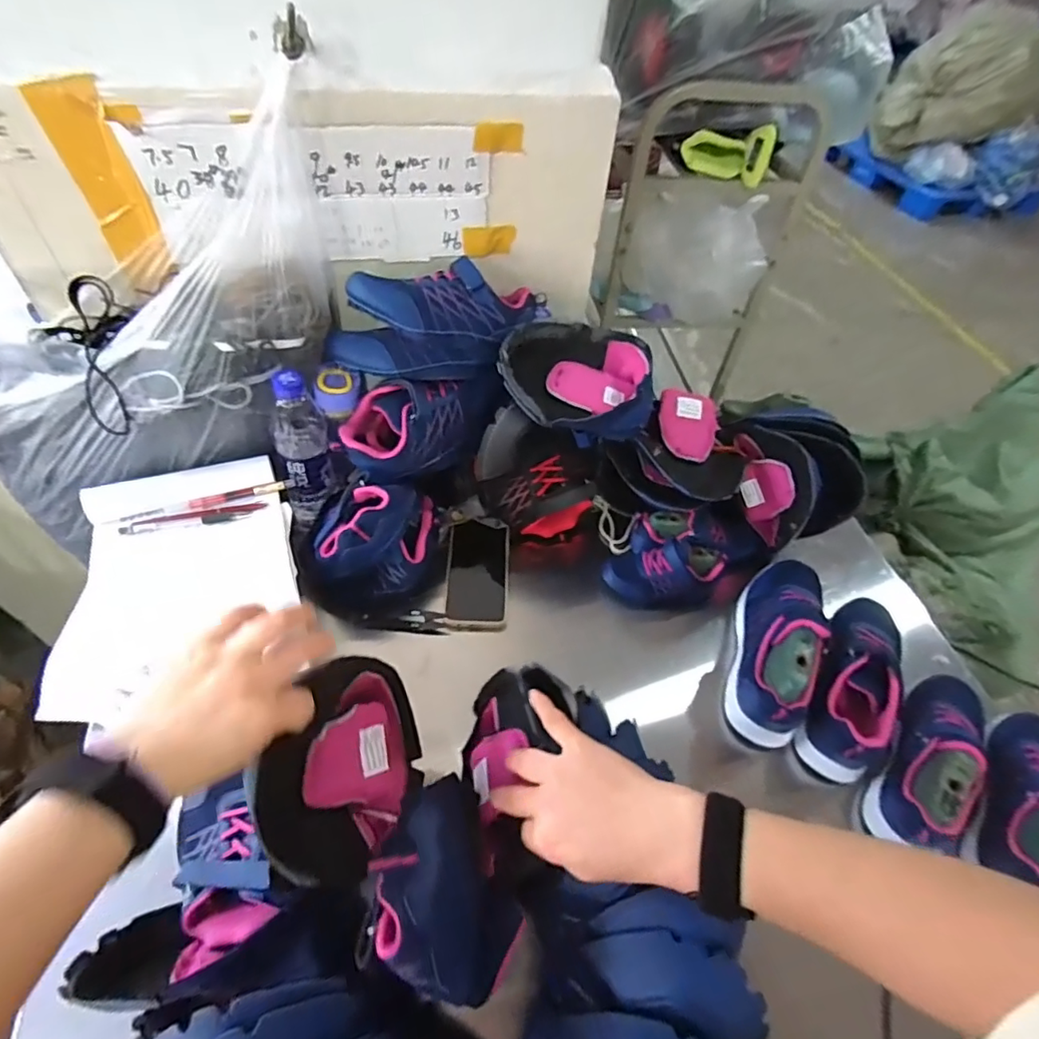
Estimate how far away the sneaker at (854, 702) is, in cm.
62.9
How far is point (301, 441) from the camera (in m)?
0.661
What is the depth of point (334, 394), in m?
0.652
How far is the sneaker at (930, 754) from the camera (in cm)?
56.8
